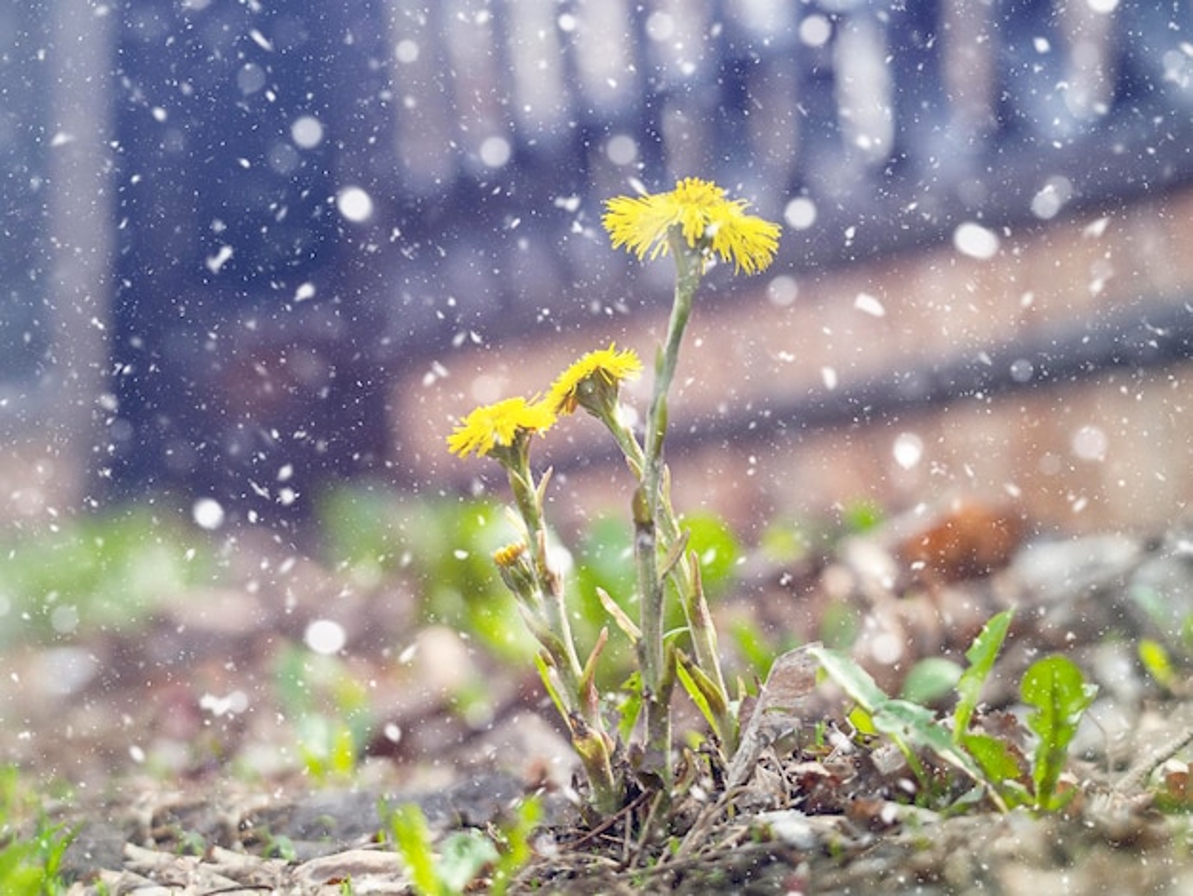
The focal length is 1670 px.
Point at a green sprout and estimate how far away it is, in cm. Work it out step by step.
Position in the image: (959, 736)
Edge pixels: (807, 649), (1070, 740)
Apparent size = √((1070 − 807)² + (740 − 649)²) = 278 px
Physical size ≈ 4.6 cm
Distance from the camera = focal length × physical size ÷ apparent size = 1670 × 4.6 ÷ 278 = 27.6 cm
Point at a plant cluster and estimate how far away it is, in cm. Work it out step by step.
Position in the image: (654, 515)
Edge pixels: (597, 807), (654, 195)
Apparent size = √((654 − 597)² + (807 − 195)²) = 615 px
Physical size ≈ 10.7 cm
Distance from the camera = focal length × physical size ÷ apparent size = 1670 × 10.7 ÷ 615 = 29.1 cm
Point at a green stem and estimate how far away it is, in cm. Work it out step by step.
Position in the image: (652, 506)
Edge pixels: (667, 780), (675, 227)
Apparent size = √((675 − 667)² + (780 − 227)²) = 553 px
Physical size ≈ 9.5 cm
Distance from the camera = focal length × physical size ÷ apparent size = 1670 × 9.5 ÷ 553 = 28.7 cm
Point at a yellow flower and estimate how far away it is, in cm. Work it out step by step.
Position in the image: (692, 224)
Edge pixels: (606, 210), (778, 237)
Apparent size = √((778 − 606)² + (237 − 210)²) = 174 px
Physical size ≈ 3.0 cm
Distance from the camera = focal length × physical size ÷ apparent size = 1670 × 3.0 ÷ 174 = 28.8 cm
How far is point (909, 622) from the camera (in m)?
0.43
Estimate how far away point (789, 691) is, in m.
0.30
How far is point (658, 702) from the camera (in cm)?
29.1
